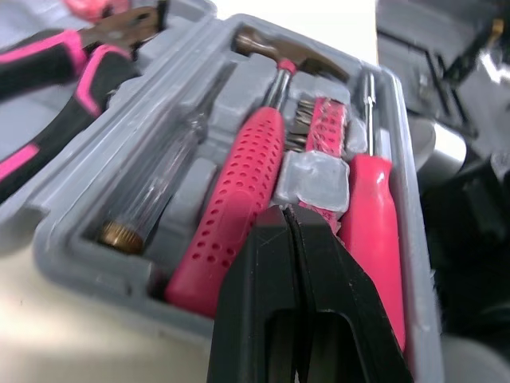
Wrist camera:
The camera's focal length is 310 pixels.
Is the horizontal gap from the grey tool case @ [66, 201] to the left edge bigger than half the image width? no
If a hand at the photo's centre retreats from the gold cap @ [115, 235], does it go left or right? right
